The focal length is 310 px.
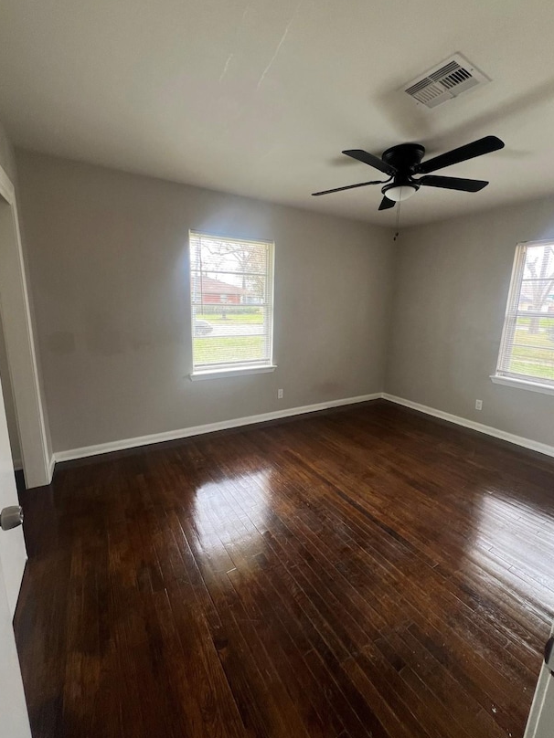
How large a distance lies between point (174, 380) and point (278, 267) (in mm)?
1771

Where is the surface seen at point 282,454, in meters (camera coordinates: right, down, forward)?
(0.05, 0.85, 3.17)

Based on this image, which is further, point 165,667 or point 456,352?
point 456,352

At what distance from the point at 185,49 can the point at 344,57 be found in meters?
0.74

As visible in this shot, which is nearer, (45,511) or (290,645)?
(290,645)

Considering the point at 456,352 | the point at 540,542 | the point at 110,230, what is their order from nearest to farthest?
the point at 540,542 < the point at 110,230 < the point at 456,352

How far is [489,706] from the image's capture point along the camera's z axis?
4.02 feet

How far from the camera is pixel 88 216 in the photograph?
2692 mm

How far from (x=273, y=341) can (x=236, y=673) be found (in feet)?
9.92

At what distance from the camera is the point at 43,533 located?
2056mm

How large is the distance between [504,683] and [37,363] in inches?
133

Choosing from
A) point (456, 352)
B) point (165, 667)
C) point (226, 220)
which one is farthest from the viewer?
point (456, 352)

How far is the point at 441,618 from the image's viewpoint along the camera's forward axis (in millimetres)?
1557

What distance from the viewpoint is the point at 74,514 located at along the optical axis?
2.24 meters

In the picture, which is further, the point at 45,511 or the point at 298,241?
the point at 298,241

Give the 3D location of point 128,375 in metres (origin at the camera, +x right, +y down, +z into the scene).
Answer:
(-1.45, 0.06, 3.09)

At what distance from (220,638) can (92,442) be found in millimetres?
2243

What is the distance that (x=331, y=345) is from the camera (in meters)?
4.40

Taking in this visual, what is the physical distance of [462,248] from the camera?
387 centimetres

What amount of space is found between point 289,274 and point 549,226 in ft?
8.83

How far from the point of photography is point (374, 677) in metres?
1.31

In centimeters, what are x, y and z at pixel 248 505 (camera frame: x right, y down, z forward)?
(-22, 102, 237)

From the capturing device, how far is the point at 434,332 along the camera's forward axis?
14.1 feet
